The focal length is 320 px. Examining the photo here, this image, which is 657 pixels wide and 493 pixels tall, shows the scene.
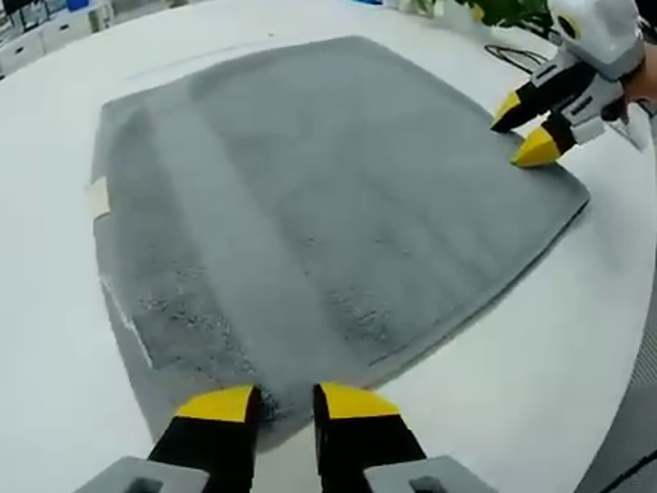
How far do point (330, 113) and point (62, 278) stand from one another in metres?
0.241

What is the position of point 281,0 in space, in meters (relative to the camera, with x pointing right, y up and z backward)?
(-0.114, 0.687, -0.690)

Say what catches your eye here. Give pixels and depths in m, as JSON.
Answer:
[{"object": "grey towel", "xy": [325, 200], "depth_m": 0.186}]

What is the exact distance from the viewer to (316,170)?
20.1 cm

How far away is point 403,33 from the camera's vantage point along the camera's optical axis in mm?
510

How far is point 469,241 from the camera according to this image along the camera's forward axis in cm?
18.0

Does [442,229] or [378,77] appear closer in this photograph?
[442,229]

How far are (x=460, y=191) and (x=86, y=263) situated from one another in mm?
248

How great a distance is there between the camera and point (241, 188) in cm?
18.6

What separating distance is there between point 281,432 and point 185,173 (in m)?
0.166

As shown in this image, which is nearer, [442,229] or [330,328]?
[330,328]

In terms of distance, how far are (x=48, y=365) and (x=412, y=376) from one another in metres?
0.186

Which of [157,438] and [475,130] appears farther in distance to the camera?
[475,130]

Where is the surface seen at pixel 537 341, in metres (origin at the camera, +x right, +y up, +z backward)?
(0.122, -0.055, -0.149)

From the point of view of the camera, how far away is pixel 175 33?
458 millimetres

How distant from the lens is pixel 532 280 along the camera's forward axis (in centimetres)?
17.6

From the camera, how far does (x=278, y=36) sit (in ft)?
1.393

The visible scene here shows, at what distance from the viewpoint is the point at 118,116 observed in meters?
0.250
